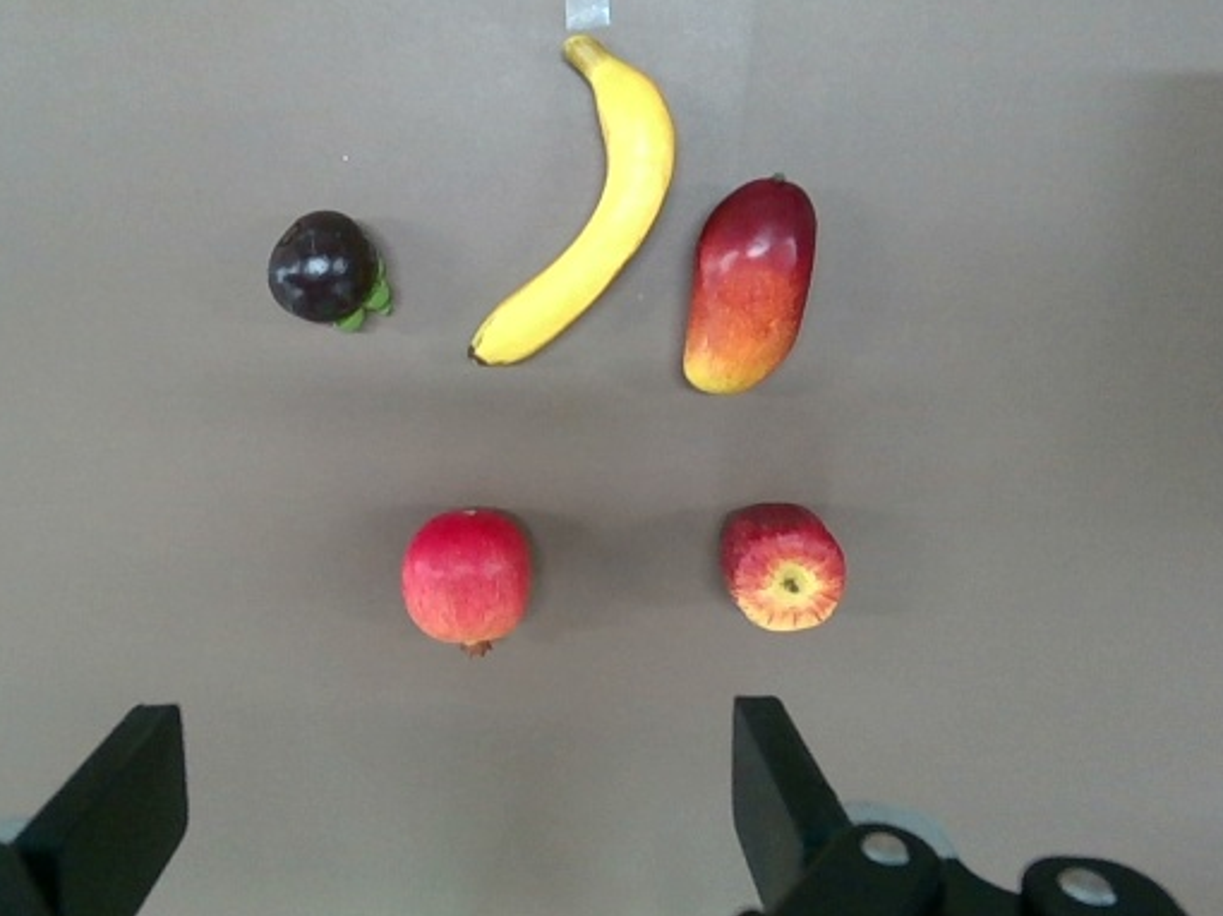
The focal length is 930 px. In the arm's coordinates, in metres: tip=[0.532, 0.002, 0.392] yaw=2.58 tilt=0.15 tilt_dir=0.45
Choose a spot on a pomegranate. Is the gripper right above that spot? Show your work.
Pomegranate: at (471, 557)
Spot straight below the gripper: (555, 339)
Offset right in the image ≈ -0.047 m
Offset up in the image ≈ -0.117 m
Image right, in the arm's axes = (cos(yaw), sin(yaw)) = (cos(2.58), sin(2.58)) = (-0.846, 0.533)
Image up, in the arm's axes = (-sin(yaw), cos(yaw)) = (-0.533, -0.846)
Move = offset right × image right + offset up × image up = -0.047 × (-0.846, 0.533) + (-0.117) × (-0.533, -0.846) = (0.102, 0.074) m
New position = tip + move = (0.532, 0.002) + (0.102, 0.074) = (0.634, 0.076) m
Length of the move = √(0.102² + 0.074²) = 0.126 m
Lined up (within 0.02 m)? 0.126 ≥ 0.02, so no
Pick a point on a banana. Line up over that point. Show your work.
Banana: at (555, 298)
Spot straight below the gripper: (555, 339)
Offset right in the image ≈ 0.001 m
Offset up in the image ≈ 0.025 m
Image right, in the arm's axes = (cos(yaw), sin(yaw)) = (cos(2.58), sin(2.58)) = (-0.846, 0.533)
Image up, in the arm's axes = (-sin(yaw), cos(yaw)) = (-0.533, -0.846)
Move = offset right × image right + offset up × image up = 0.001 × (-0.846, 0.533) + 0.025 × (-0.533, -0.846) = (-0.014, -0.021) m
New position = tip + move = (0.532, 0.002) + (-0.014, -0.021) = (0.518, -0.019) m
Length of the move = √((-0.014)² + (-0.021)²) = 0.025 m
Lined up before the move (within 0.02 m)? 0.025 ≥ 0.02, so no
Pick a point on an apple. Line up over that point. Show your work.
Apple: at (780, 552)
Spot straight below the gripper: (555, 339)
Offset right in the image ≈ 0.125 m
Offset up in the image ≈ -0.114 m
Image right, in the arm's axes = (cos(yaw), sin(yaw)) = (cos(2.58), sin(2.58)) = (-0.846, 0.533)
Image up, in the arm's axes = (-sin(yaw), cos(yaw)) = (-0.533, -0.846)
Move = offset right × image right + offset up × image up = 0.125 × (-0.846, 0.533) + (-0.114) × (-0.533, -0.846) = (-0.045, 0.163) m
New position = tip + move = (0.532, 0.002) + (-0.045, 0.163) = (0.487, 0.165) m
Length of the move = √((-0.045)² + 0.163²) = 0.169 m
Lined up before the move (within 0.02 m)? 0.169 ≥ 0.02, so no
